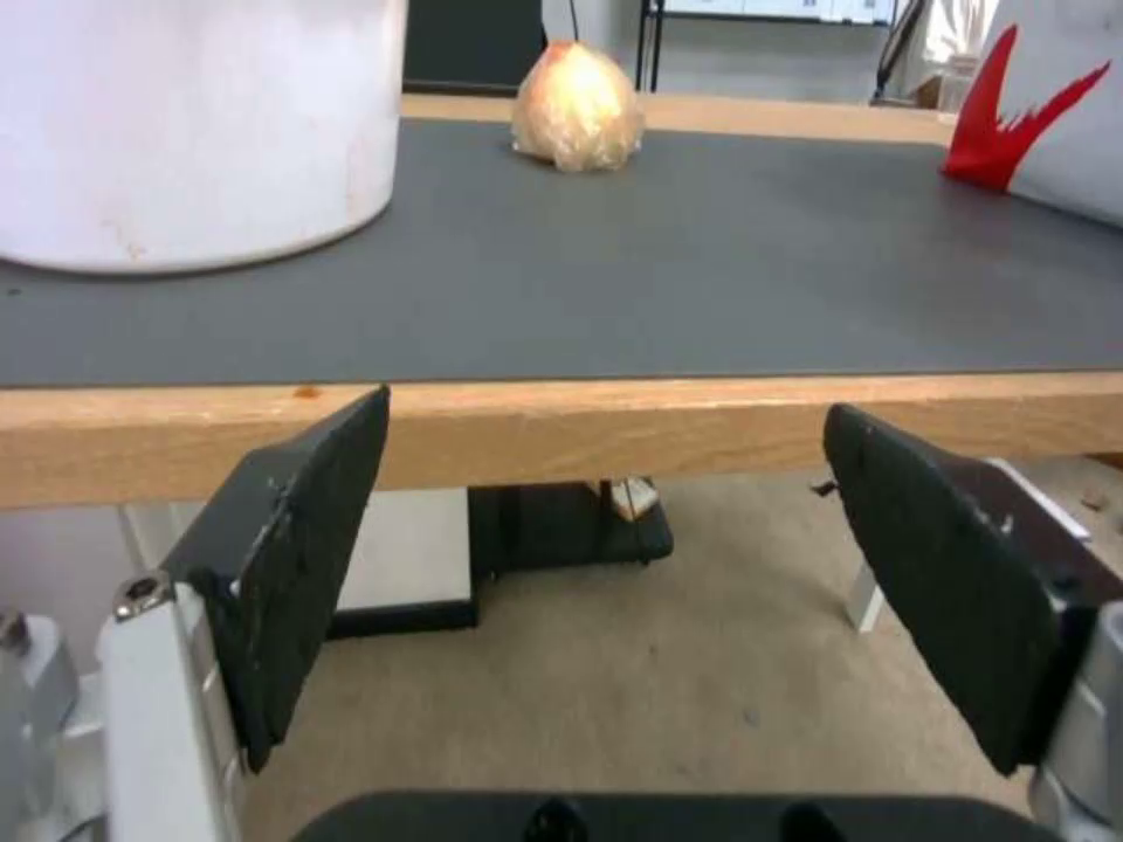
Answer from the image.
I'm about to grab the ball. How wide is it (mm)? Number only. 93
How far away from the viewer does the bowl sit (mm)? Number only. 219
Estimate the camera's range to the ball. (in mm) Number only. 383
